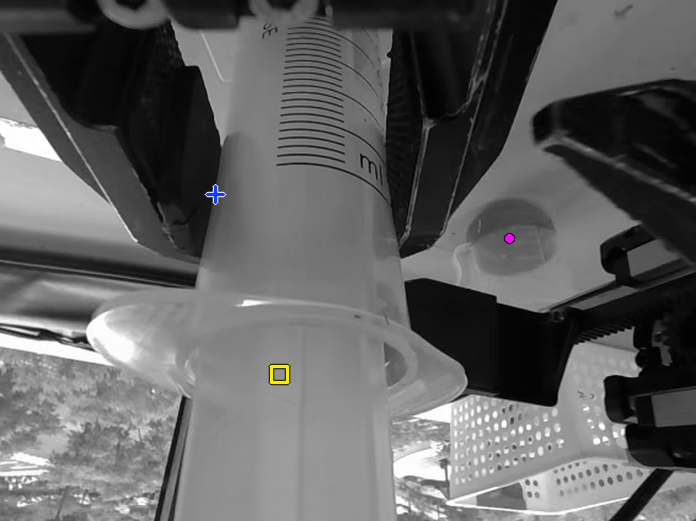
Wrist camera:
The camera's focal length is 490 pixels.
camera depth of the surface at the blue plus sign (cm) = 8.1
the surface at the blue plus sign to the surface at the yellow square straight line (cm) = 3.4
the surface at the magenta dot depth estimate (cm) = 31.4
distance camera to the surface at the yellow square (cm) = 6.3
